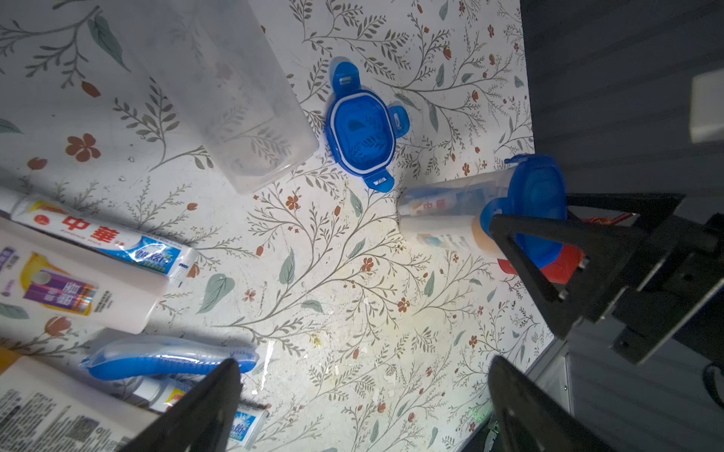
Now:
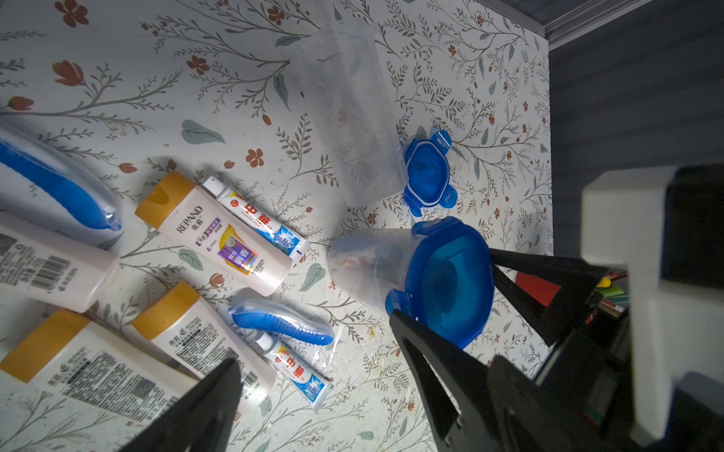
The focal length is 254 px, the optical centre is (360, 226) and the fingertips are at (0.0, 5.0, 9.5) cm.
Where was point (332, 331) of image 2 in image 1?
[256, 352]
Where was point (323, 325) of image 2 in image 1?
[242, 347]
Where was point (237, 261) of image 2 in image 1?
[63, 301]
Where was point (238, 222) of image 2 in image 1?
[59, 244]
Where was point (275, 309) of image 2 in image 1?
[159, 346]
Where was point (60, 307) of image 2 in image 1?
out of view
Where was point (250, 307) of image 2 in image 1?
[114, 353]
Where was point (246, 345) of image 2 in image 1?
[119, 401]
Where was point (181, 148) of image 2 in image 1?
out of view
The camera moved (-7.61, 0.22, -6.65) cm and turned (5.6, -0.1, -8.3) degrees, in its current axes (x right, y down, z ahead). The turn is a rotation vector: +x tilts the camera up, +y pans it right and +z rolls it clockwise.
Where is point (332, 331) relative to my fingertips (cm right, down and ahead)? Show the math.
Same point in image 1: (256, 352)
Lens distortion: small
Corrected for the turn = (256, 352) rotated by (-5.6, 0.1, 8.3) degrees = (231, 367)
Parallax in x = 231 - 332 = -101 px
Pixels from centre = 231 - 360 = -129 px
Depth = (focal length * move right - pixels from centre * move ahead) / parallax = (254 * (-7.61) - (-129) * (-6.65)) / (-101) = (-1932.94 - 857.85) / (-101) = -2790.79 / (-101) = 27.6 cm
Right of the camera ~ -3.1 cm
Down from the camera ~ 10.7 cm
From the fingertips = (right, down, depth) - fingertips = (-3.1, 10.7, 27.6) - (0.0, 5.0, 9.5) = (-3.1, 5.7, 18.1) cm
Between the fingers? no
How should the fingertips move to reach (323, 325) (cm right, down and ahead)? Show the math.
Same point in image 1: (242, 347)
Lens distortion: small
Corrected for the turn = (242, 347) rotated by (-5.6, 0.1, 8.3) degrees = (218, 359)
Parallax in x = 218 - 323 = -105 px
Pixels from centre = 218 - 360 = -142 px
Depth = (focal length * move right - pixels from centre * move ahead) / parallax = (254 * (-7.61) - (-142) * (-6.65)) / (-105) = (-1932.94 - 944.3) / (-105) = -2877.24 / (-105) = 27.4 cm
Right of the camera ~ -4.0 cm
Down from the camera ~ 10.0 cm
From the fingertips = (right, down, depth) - fingertips = (-4.0, 10.0, 27.4) - (0.0, 5.0, 9.5) = (-4.0, 5.0, 17.9) cm
Between the fingers? no
